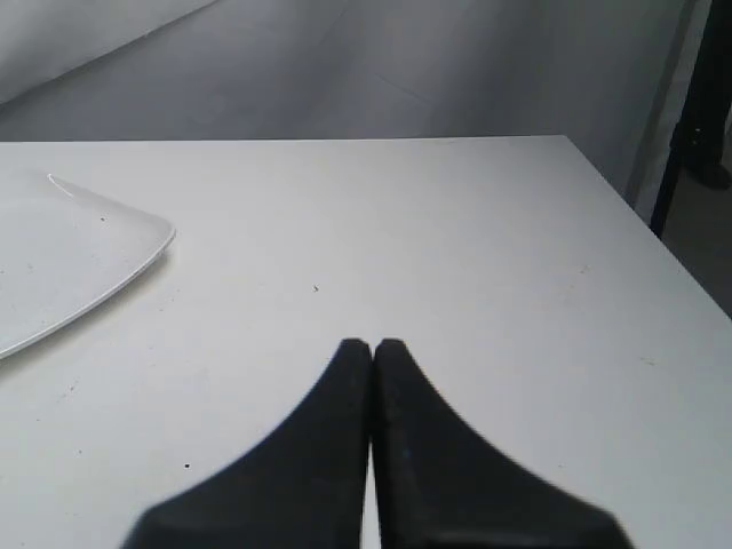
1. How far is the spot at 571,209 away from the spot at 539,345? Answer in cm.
around 19.7 cm
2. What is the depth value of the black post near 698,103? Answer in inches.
around 32.5 in
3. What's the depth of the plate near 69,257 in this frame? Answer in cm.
around 44.7 cm
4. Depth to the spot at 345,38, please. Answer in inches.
around 31.9 in
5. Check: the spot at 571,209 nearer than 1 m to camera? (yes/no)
yes
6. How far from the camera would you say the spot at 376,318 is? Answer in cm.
around 39.6 cm
